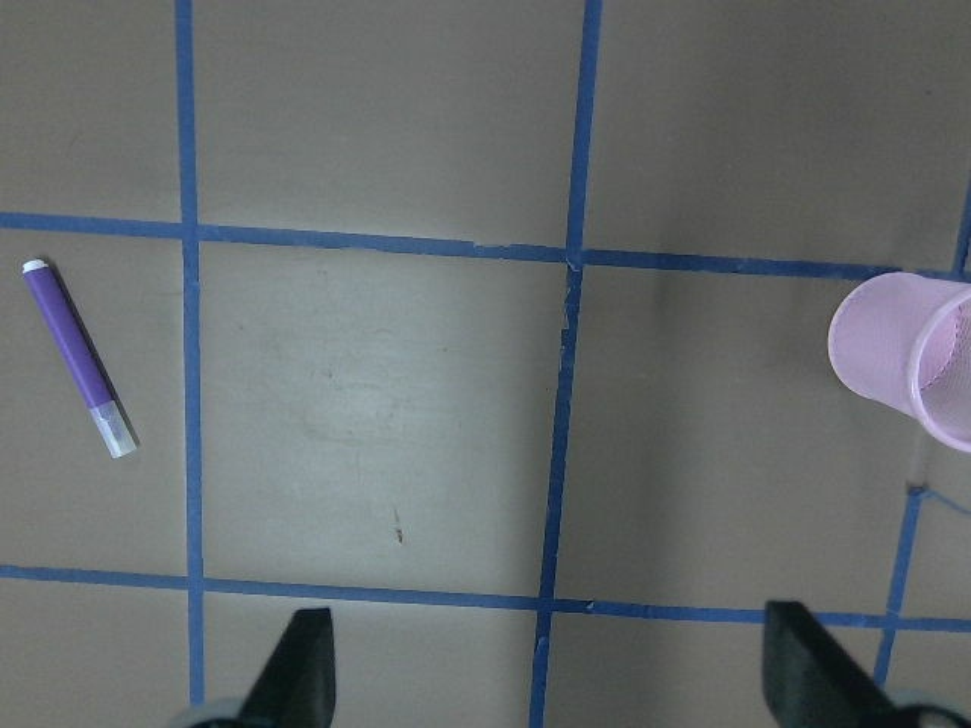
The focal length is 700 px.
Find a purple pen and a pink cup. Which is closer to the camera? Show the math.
Purple pen: at (78, 358), depth ≈ 44.4 cm
Pink cup: at (911, 357), depth ≈ 35.4 cm
Compare the depths: 35.4 < 44.4
Closer to the camera: pink cup
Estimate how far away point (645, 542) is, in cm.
47.7
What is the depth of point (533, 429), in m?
0.462
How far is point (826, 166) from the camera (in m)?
0.429
